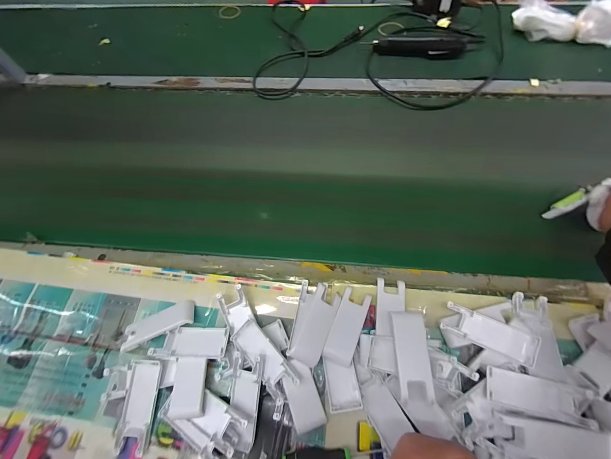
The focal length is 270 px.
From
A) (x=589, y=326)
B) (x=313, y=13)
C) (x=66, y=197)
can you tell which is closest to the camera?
(x=589, y=326)

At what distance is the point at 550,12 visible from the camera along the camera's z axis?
620 millimetres

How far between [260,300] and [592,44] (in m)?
0.918

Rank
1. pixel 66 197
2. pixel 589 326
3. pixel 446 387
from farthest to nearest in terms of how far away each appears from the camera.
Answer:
pixel 66 197 > pixel 589 326 > pixel 446 387

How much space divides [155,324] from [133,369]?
0.059 metres

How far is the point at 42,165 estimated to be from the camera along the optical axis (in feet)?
2.806

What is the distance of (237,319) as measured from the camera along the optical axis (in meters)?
0.384

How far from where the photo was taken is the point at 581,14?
0.597 m

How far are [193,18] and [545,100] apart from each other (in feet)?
2.901

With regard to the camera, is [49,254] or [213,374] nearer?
[213,374]

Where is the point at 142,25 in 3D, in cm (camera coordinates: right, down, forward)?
(-43.5, -54.4, 71.5)

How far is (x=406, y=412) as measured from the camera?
0.327 m

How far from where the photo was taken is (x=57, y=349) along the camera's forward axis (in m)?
0.390

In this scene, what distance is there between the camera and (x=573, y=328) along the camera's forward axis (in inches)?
14.22

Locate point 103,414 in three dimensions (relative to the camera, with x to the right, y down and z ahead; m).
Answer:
(-0.266, 0.243, 0.352)

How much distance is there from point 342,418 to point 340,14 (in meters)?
0.936

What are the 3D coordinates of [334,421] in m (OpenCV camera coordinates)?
(0.036, 0.241, 0.336)

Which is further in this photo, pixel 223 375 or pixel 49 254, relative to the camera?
pixel 49 254

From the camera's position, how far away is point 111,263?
0.440 metres

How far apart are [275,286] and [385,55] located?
0.606 meters

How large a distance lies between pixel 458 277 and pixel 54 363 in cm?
60.4

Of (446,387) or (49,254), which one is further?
(49,254)

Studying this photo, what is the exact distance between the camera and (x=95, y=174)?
3.595 feet
